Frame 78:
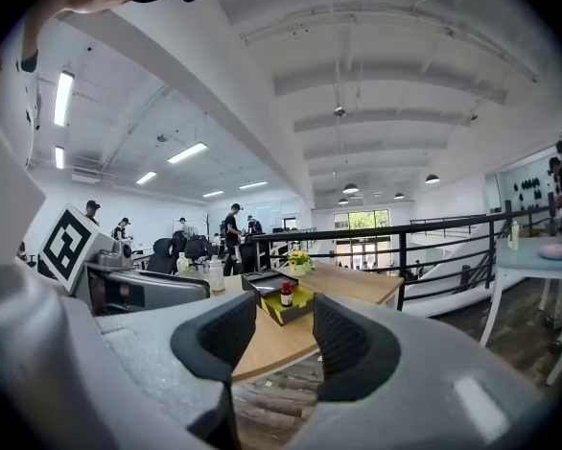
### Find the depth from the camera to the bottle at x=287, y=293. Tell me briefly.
About 0.54 m from the camera.

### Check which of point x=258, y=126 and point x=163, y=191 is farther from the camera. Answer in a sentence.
It's point x=163, y=191.

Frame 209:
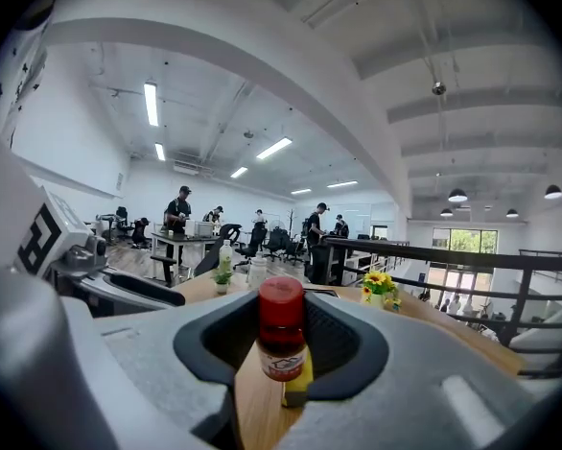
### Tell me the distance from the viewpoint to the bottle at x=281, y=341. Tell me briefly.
Close to 0.09 m.

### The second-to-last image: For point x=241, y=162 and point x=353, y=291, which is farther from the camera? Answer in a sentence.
I think point x=241, y=162.

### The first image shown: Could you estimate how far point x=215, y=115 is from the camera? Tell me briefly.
1.08 m, roughly.

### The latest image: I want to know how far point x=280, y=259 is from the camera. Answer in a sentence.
I'd say 4.81 m.

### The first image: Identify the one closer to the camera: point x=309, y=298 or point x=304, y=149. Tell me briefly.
Closer: point x=309, y=298

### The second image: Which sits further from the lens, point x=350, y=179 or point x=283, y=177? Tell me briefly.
Looks like point x=283, y=177.

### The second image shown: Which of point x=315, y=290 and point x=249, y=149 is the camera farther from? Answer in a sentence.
It's point x=249, y=149.

